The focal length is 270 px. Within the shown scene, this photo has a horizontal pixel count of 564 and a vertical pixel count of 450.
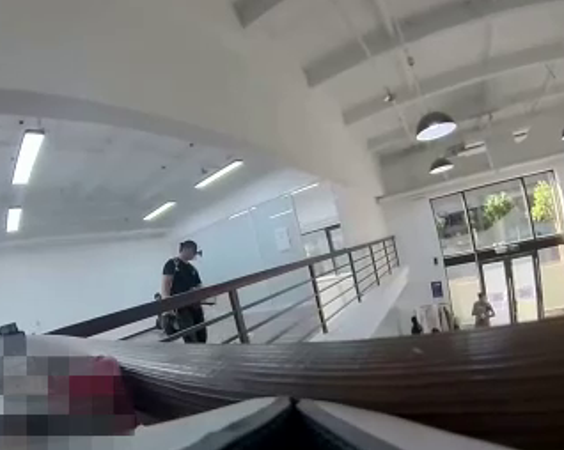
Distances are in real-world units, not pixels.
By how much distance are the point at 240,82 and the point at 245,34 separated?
789 millimetres

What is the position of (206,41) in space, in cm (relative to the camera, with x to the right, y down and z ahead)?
(-66.6, -164.2, 217.4)

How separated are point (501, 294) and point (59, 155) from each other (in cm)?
996.5

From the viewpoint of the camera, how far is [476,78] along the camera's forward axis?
3615 millimetres

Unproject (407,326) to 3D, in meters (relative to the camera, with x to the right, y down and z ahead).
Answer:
(3.531, 2.795, 6.683)

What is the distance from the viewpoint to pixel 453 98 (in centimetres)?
458.8

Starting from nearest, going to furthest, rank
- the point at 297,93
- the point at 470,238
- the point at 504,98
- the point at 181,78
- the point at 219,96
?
1. the point at 181,78
2. the point at 219,96
3. the point at 297,93
4. the point at 504,98
5. the point at 470,238

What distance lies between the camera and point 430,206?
6459 mm

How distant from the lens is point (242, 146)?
2367 millimetres

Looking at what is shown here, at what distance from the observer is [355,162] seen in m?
5.09

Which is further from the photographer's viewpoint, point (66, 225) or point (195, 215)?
point (195, 215)

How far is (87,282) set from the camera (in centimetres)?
518.9

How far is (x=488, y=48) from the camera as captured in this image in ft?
10.56

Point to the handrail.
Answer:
(552,362)

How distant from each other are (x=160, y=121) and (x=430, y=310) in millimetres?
7278

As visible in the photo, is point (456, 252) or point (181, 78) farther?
point (456, 252)

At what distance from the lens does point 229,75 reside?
233.8 centimetres

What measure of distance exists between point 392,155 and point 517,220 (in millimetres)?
3581
